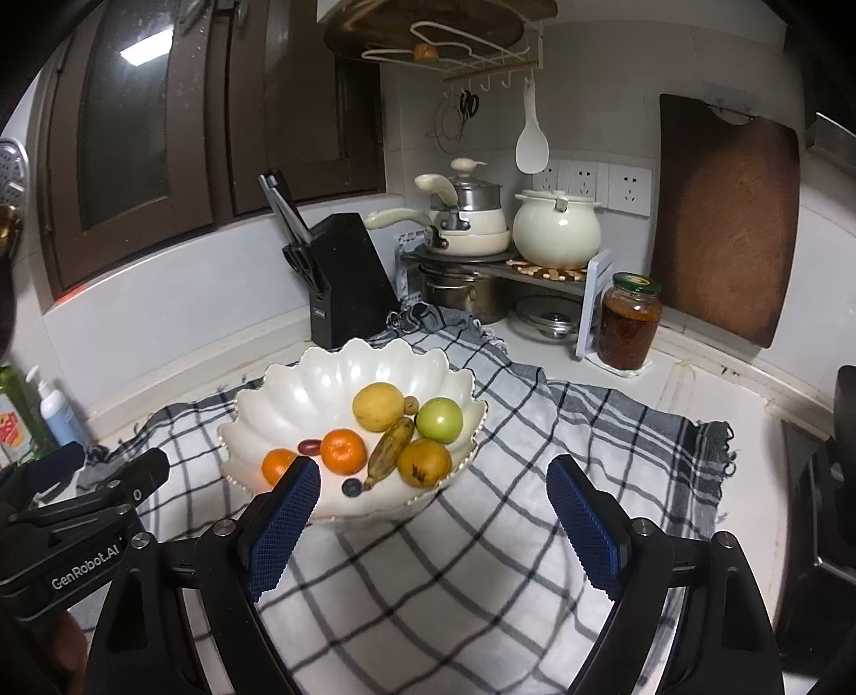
In this picture, the checked cloth @ [474, 594] is positioned, with respect to the white scalloped bowl @ [301, 401], to the right.
Moving the white scalloped bowl @ [301, 401] over to the green apple requires a horizontal shift in the frame to the right.
Distance to the camera of the checked cloth @ [474, 594], compared with the white scalloped bowl @ [301, 401]: closer.
Vertical direction of the checked cloth @ [474, 594] from the white scalloped bowl @ [301, 401] in the frame: down
